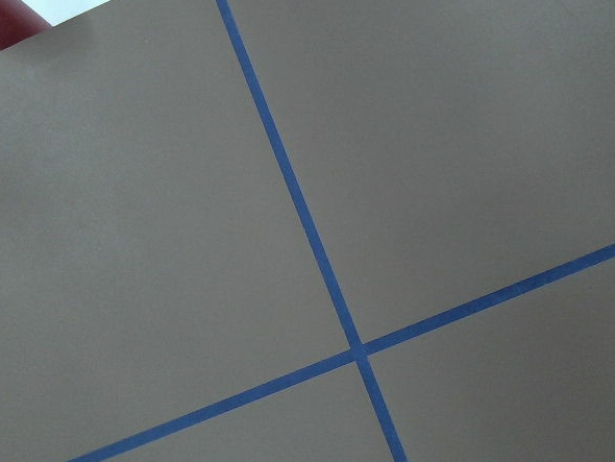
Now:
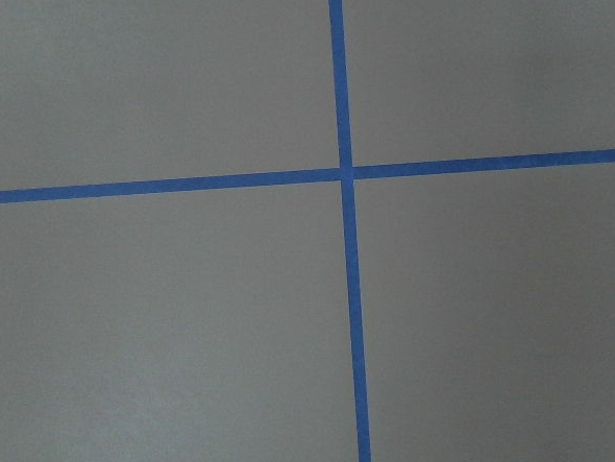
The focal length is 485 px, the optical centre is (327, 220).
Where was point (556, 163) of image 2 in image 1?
[545, 282]
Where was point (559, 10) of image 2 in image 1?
[491, 154]
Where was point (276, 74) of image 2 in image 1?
[270, 283]
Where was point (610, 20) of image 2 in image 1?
[538, 147]
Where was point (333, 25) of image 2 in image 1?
[305, 227]
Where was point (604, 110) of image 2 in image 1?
[567, 221]
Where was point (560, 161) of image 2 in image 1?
[548, 279]
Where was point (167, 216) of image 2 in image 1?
[205, 446]
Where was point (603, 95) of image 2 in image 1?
[561, 209]
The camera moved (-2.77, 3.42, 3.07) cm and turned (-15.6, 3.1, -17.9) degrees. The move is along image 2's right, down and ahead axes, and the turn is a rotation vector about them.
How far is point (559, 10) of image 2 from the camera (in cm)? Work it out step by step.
In image 1: (491, 154)
Lens distortion: small
Corrected for the turn = (491, 154) rotated by (15.6, -3.1, 17.9) degrees = (506, 70)
Disparity in y = 70 − 10 = 60 px
Pixels from centre = 70 − 220 = -150 px
Depth = (focal length × move down − pixels from centre × move ahead) / disparity = (485 × 3.42 − (-150) × 3.07) / 60 = (1658.7 − (-460.5)) / 60 = 2119.2 / 60 = 35.3 cm
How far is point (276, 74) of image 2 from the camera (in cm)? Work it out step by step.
In image 1: (270, 283)
Lens distortion: small
Corrected for the turn = (270, 283) rotated by (15.6, -3.1, 17.9) degrees = (247, 127)
Disparity in y = 127 − 74 = 53 px
Pixels from centre = 127 − 220 = -93 px
Depth = (focal length × move down − pixels from centre × move ahead) / disparity = (485 × 3.42 − (-93) × 3.07) / 53 = (1658.7 − (-285.51)) / 53 = 1944.21 / 53 = 36.7 cm
